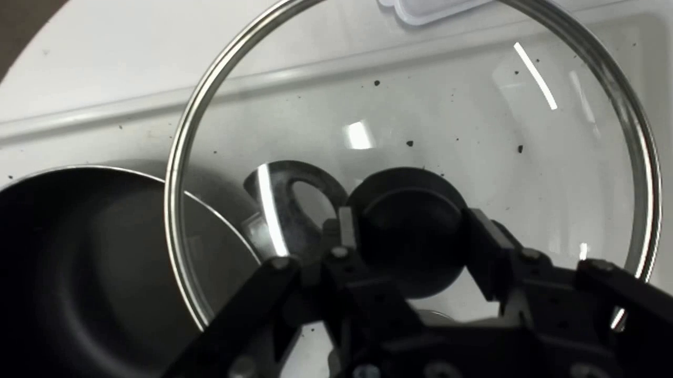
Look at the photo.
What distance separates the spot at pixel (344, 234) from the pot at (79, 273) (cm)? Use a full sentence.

The vector from the spot at pixel (344, 234) to the pot at (79, 273) has a length of 34.2 centimetres.

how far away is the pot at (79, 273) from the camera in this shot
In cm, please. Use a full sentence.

The z-distance from the camera to the pot at (79, 273) is 36.8 centimetres.

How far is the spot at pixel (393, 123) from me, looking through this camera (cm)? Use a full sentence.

Along the camera's viewing axis, the spot at pixel (393, 123) is 34.8 centimetres out.

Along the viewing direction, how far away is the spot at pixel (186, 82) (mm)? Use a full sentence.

Measured from the camera, the spot at pixel (186, 82) is 344 millimetres away.

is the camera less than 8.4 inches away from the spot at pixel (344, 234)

Yes

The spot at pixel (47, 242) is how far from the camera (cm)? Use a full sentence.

The spot at pixel (47, 242) sits 34.3 centimetres from the camera.

